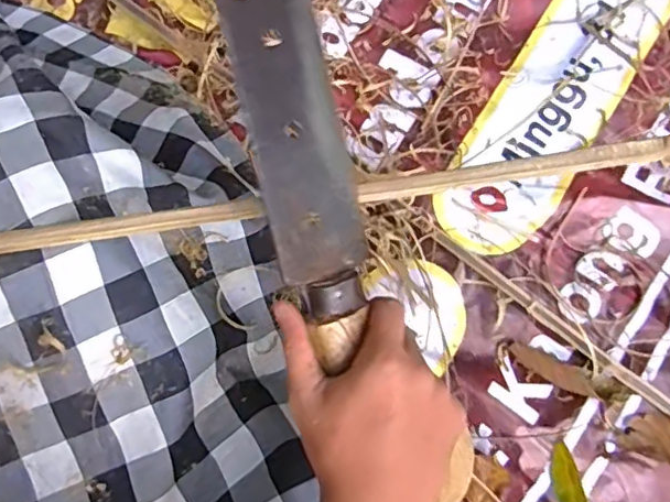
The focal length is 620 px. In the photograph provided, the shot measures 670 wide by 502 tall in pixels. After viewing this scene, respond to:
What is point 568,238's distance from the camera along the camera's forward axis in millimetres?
573

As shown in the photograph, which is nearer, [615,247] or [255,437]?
[255,437]

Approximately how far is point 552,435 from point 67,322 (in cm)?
39.6

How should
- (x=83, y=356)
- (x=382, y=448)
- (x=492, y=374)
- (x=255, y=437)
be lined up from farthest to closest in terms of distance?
(x=492, y=374)
(x=255, y=437)
(x=83, y=356)
(x=382, y=448)

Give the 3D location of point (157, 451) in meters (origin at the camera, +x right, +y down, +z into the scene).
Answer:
(-0.119, 0.133, 0.421)

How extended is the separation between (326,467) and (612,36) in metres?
0.491

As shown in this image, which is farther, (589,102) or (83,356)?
(589,102)

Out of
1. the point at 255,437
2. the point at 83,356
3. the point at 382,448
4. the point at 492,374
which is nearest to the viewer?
the point at 382,448

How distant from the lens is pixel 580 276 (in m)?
0.574

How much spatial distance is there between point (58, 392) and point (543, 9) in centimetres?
53.8

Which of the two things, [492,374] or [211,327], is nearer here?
[211,327]

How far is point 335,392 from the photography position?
33.9cm

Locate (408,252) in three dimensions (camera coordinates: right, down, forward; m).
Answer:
(0.064, 0.000, 0.557)

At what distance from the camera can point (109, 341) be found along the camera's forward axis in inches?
15.98

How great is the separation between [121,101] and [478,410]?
40.5cm

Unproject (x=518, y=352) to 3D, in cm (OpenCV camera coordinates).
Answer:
(15.9, 8.7, 56.1)

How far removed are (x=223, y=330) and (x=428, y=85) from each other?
1.003 ft

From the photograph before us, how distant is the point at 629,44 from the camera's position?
59.7 cm

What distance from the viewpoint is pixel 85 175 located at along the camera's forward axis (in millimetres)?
409

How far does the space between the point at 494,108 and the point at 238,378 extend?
33.3 centimetres

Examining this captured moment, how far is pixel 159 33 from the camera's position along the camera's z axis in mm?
603

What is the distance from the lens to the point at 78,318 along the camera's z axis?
1.300ft

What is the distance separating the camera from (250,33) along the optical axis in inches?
13.13
